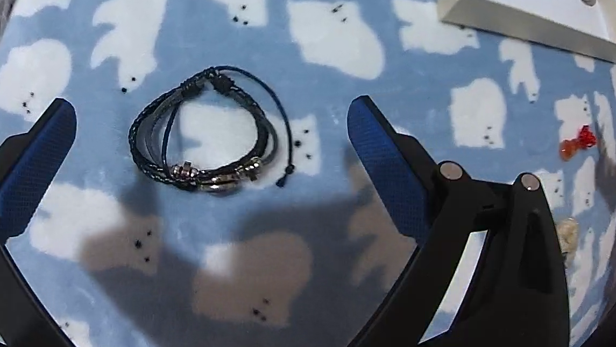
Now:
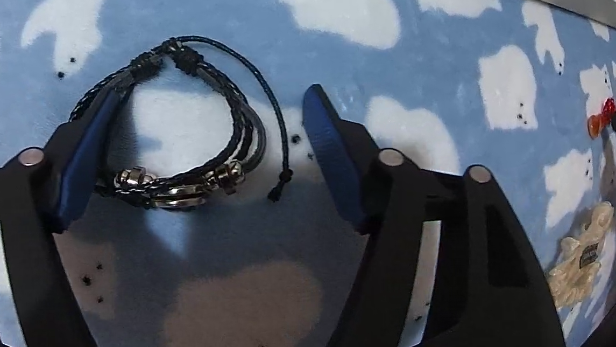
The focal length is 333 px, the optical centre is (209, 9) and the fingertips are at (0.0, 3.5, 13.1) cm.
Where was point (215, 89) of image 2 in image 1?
[242, 106]
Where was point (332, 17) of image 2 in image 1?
[331, 54]
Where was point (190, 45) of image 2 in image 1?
[225, 73]
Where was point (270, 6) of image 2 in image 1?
[284, 44]
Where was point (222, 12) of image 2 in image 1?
[248, 48]
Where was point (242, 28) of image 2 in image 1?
[263, 61]
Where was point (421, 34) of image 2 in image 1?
[402, 68]
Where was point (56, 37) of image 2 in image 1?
[120, 61]
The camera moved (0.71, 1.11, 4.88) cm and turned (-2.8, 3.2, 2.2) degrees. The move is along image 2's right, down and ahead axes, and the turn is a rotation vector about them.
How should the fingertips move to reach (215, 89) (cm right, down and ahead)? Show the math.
Same point in image 1: (242, 106)
Lens distortion: too large to triangulate
Estimated depth ≈ 12.6 cm
Right of the camera = (x − centre x) × depth / focal length = (215 − 209) × 12.6 / 333 = 0.2 cm
Down from the camera = (y − centre y) × depth / focal length = (89 − 9) × 12.6 / 333 = 3.0 cm
From the fingertips = (right, down, depth) − fingertips = (0.2, 3.0, 12.6) − (0.0, 3.5, 13.1) = (0.2, -0.5, -0.5) cm
Would the fingertips close on that exact spot? yes
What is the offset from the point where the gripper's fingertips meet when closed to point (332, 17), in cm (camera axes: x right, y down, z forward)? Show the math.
Same point in image 1: (331, 54)
Lens distortion: too large to triangulate
Estimated depth ≈ 14.2 cm
Right of the camera ≈ 5.5 cm
Down from the camera ≈ 0.4 cm
From the fingertips = (right, down, depth) − fingertips = (5.5, 0.4, 14.2) − (0.0, 3.5, 13.1) = (5.5, -3.1, 1.1) cm
Would the fingertips close on that exact spot? no
